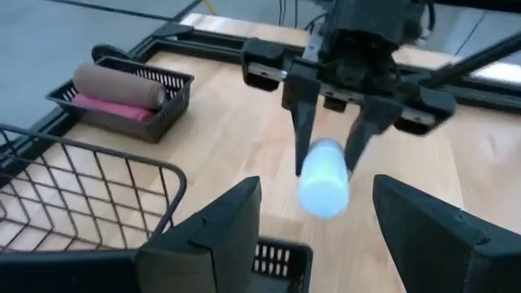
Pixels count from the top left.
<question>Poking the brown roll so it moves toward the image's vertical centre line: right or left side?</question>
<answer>left</answer>
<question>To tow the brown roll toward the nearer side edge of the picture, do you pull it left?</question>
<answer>yes</answer>
